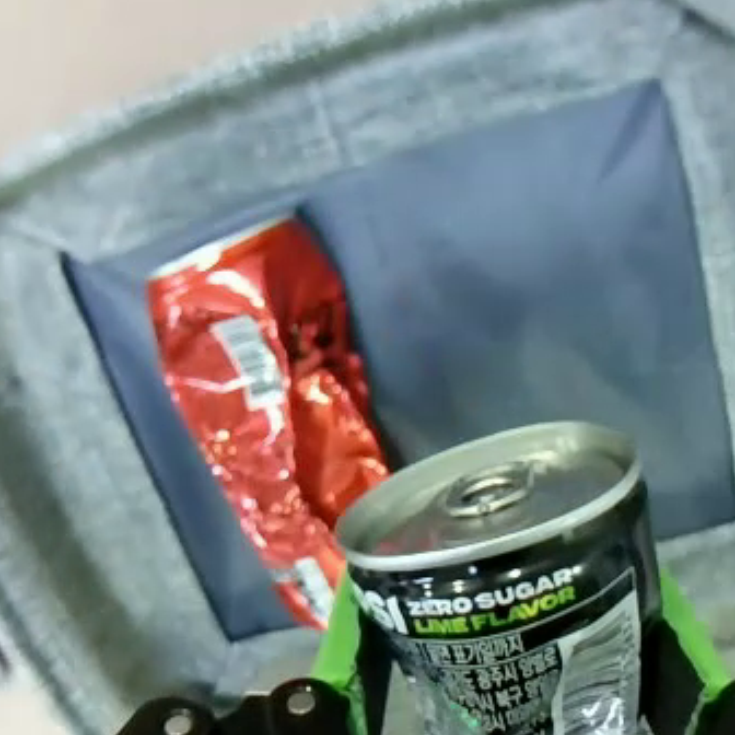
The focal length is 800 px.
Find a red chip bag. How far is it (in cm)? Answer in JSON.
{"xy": [263, 370], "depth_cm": 22.1}
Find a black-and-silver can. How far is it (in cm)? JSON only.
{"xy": [502, 556], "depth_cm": 10.6}
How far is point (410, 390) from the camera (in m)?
0.265
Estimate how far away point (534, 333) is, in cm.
25.6
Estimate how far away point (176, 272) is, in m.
0.212
